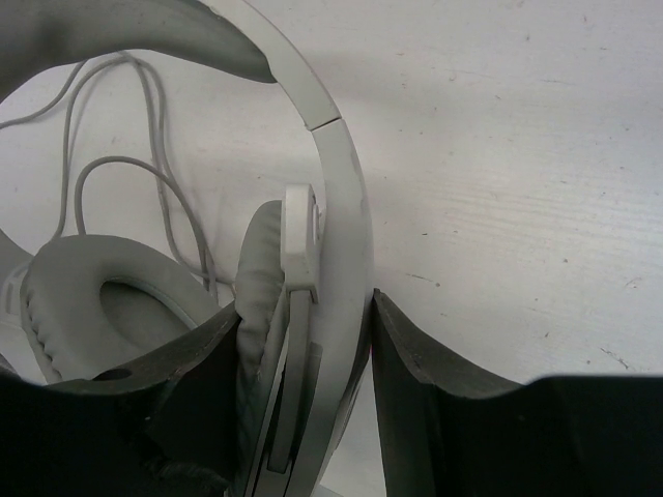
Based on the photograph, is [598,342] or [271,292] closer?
[271,292]

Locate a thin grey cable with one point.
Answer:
(109, 159)

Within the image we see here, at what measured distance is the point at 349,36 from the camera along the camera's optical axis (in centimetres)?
28.8

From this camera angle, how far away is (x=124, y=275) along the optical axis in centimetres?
18.9

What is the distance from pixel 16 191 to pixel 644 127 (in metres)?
0.54

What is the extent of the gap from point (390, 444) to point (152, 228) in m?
0.31

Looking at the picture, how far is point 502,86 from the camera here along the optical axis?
9.73 inches

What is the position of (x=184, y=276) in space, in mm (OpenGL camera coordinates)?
(-83, -13, -228)

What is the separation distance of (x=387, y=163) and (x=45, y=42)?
194 mm

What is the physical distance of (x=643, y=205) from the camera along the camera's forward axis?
217mm

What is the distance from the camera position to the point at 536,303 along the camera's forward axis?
0.23m

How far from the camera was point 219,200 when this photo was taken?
0.32 meters

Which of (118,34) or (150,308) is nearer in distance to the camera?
(118,34)

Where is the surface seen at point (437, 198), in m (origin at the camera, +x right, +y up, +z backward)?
(0.067, 0.036, -0.259)

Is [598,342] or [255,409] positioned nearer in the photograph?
[255,409]

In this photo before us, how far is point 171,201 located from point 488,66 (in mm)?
261

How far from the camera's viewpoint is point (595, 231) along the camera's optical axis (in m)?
0.23

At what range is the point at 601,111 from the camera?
227 mm
